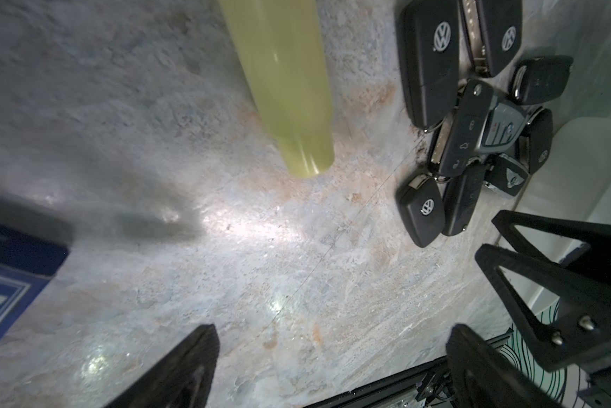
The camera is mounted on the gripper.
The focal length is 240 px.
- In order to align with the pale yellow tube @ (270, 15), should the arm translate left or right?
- left
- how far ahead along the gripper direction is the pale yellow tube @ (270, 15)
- Approx. 26 mm.
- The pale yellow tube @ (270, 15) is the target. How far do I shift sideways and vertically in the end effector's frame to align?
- Shift 18 mm to the left and 103 mm up.
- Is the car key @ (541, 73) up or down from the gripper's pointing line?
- To aim directly at the car key @ (541, 73), the end effector must shift, in its own frame, up.
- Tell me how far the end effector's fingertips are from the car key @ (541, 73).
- It measures 238 mm.
